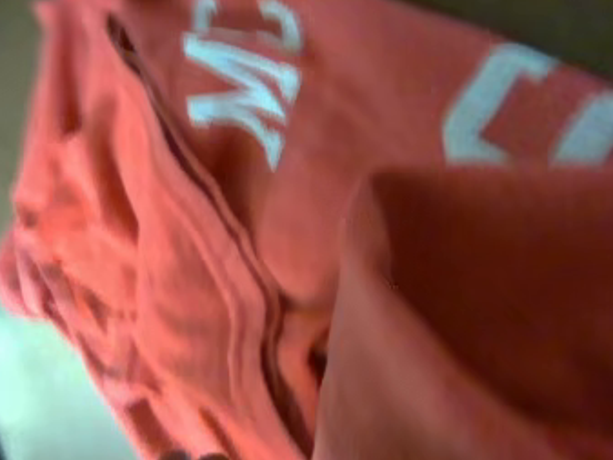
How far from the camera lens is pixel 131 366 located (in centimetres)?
24.8

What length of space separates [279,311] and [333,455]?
5.0 centimetres

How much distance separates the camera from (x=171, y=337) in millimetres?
193

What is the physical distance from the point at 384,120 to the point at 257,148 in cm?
4.4

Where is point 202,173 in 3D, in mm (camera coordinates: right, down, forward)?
(-32, -17, 178)

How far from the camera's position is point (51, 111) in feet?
0.789

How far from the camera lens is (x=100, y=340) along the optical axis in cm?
26.6

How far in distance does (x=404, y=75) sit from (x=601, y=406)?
0.250 ft

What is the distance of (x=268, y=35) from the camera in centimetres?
17.1

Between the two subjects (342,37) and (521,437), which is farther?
(342,37)

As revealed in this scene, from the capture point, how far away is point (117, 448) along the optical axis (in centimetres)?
31.8

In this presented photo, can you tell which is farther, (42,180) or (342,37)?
(42,180)

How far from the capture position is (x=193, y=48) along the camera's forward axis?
179mm

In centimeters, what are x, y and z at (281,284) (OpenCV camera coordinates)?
(-0.7, 1.5, 16.5)

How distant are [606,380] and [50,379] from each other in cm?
38.1

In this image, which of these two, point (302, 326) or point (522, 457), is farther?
point (302, 326)

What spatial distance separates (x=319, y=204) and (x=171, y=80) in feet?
0.213

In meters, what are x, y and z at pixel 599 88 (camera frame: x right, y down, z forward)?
(0.050, -0.024, 0.115)

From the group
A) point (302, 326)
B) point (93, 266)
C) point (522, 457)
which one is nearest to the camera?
point (522, 457)

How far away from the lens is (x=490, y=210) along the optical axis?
4.75 inches

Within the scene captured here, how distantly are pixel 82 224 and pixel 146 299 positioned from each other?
0.062 meters

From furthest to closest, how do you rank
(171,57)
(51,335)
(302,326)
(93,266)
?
(51,335) → (93,266) → (171,57) → (302,326)

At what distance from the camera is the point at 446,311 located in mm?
125
